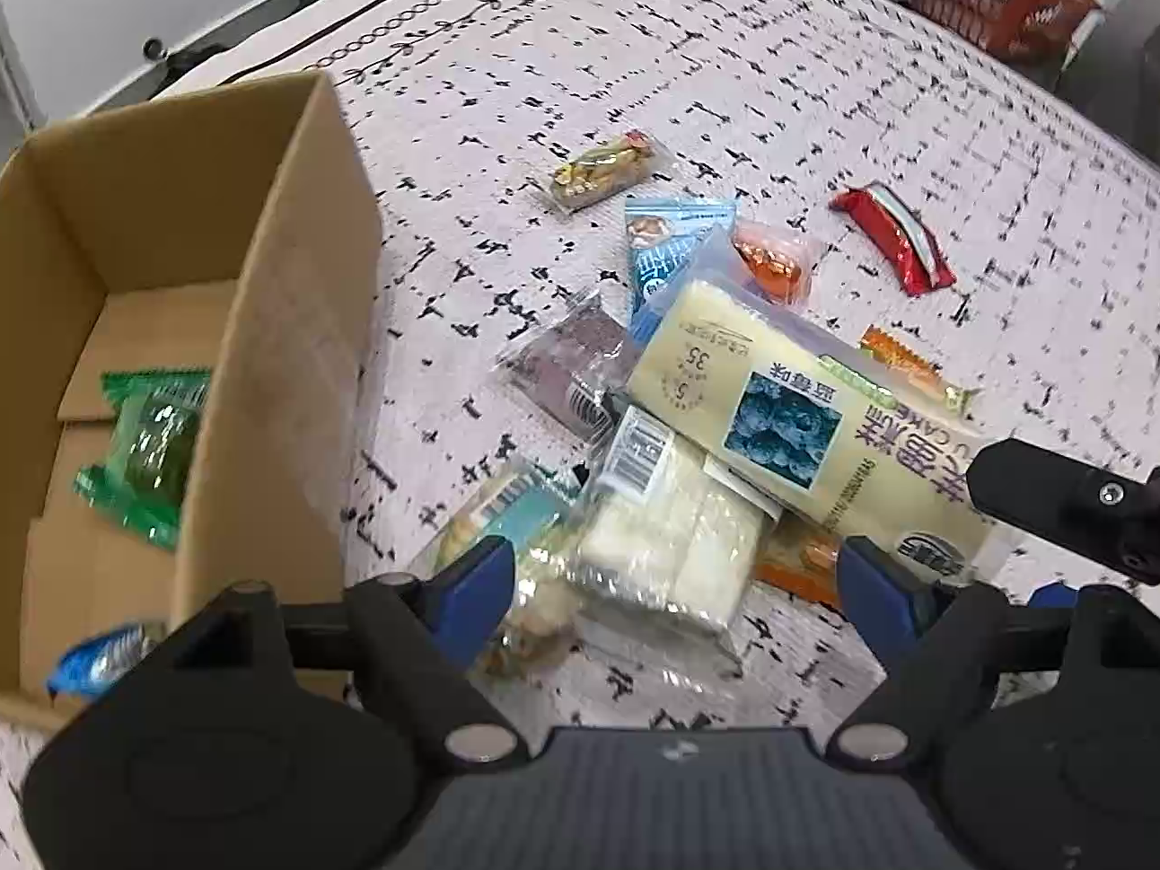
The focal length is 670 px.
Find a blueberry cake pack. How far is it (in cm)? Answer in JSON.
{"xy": [775, 409], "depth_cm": 17.9}
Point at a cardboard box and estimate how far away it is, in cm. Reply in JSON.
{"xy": [272, 329], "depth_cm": 14.0}
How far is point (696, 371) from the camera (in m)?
0.19
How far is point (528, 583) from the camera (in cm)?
17.5
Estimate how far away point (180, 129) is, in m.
0.17
